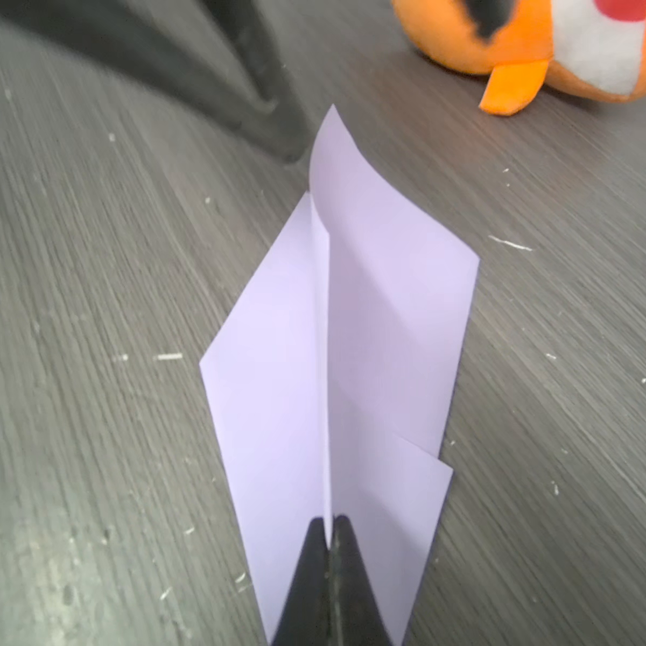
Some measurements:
Toward the lavender paper plane, the orange plush shark must move in the image in this vertical direction: down.
Compared with the orange plush shark, the jaws are further to the left in the image.
Left/right direction to push the lavender paper plane to the orange plush shark: right.
the lavender paper plane is the destination; in depth from the camera, the orange plush shark goes closer
